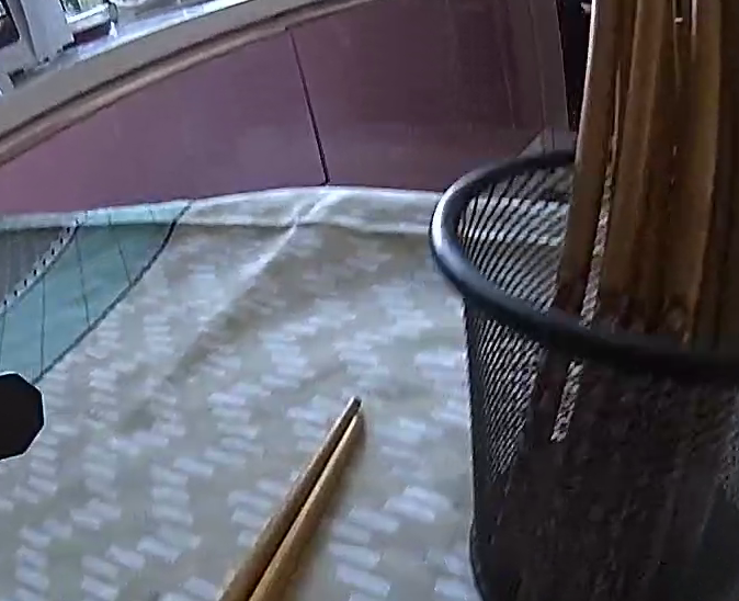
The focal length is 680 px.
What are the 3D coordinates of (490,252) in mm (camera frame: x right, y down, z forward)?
(26, -11, 144)

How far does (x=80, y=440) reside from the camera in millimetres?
239

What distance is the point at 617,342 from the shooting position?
0.296 feet

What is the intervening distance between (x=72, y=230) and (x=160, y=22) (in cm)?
72.3

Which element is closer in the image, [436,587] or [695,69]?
[695,69]

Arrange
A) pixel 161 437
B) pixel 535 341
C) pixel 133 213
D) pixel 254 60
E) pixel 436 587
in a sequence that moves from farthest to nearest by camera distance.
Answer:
pixel 254 60 > pixel 133 213 > pixel 161 437 > pixel 436 587 > pixel 535 341

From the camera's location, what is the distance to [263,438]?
226 mm

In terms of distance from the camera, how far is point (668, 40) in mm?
138

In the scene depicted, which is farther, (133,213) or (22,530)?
(133,213)

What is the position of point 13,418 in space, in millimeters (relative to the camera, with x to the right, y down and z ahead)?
(-74, 22, 125)

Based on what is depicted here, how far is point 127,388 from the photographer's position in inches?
10.34

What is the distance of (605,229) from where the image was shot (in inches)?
5.79

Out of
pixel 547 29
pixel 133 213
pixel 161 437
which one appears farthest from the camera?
pixel 547 29

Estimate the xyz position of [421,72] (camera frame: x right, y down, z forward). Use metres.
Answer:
(0.134, -0.536, 1.512)

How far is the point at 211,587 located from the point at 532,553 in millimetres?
94

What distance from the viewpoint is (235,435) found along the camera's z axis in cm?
22.9

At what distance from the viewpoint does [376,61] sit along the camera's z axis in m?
1.333

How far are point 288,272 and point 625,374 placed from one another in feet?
0.759

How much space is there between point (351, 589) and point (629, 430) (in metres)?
0.100

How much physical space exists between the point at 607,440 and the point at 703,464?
17mm

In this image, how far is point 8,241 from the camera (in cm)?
43.1

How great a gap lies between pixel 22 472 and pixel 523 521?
7.61 inches
